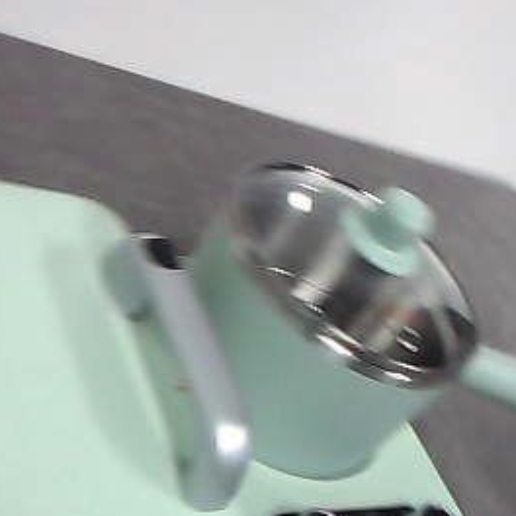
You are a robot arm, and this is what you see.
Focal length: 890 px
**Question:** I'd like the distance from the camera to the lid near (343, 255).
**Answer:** ~45.7 centimeters

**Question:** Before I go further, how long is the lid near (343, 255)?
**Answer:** ~15.3 centimeters

